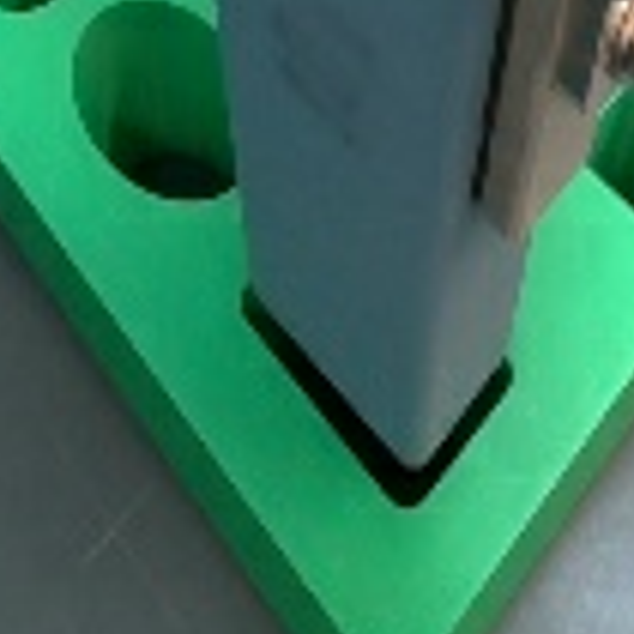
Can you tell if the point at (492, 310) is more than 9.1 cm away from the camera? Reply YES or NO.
YES

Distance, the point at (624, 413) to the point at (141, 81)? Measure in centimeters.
14.2 cm

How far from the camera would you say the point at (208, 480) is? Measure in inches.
8.3 in

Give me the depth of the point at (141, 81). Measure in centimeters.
26.0 cm

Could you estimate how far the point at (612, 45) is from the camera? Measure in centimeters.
10.7 cm

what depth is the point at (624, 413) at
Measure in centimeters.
22.0 cm

